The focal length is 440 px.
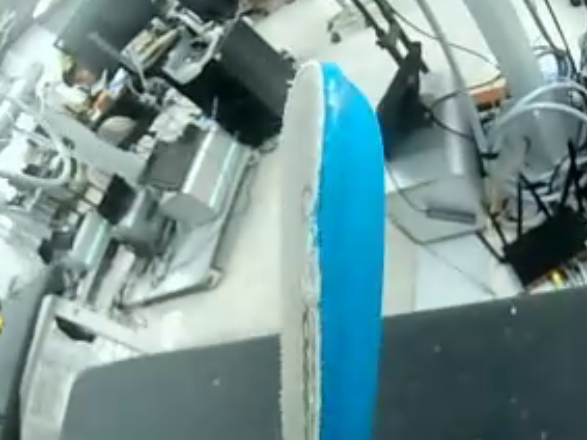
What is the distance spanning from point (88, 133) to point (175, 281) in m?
0.848

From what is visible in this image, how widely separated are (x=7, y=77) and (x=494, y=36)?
1834mm

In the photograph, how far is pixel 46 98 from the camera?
1731 millimetres

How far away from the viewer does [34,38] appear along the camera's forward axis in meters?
5.944

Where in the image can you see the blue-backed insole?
(330, 285)

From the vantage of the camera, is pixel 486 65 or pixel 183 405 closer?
pixel 183 405

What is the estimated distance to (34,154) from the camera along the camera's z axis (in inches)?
155.35

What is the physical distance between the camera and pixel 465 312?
221mm

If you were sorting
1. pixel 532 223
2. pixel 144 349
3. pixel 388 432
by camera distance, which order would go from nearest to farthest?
pixel 388 432, pixel 532 223, pixel 144 349

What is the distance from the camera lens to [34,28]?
5931 millimetres

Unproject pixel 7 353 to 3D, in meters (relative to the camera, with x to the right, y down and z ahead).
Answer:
(-0.920, 0.346, 1.130)

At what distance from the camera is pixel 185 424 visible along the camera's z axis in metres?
0.326

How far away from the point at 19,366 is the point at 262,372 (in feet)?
3.321

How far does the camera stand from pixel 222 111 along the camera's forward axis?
2.141 m

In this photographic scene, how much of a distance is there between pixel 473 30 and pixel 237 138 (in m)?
1.263

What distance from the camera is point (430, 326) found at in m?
0.231

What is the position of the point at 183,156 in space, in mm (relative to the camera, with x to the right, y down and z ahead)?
(-504, -311, 1985)

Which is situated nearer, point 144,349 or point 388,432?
point 388,432
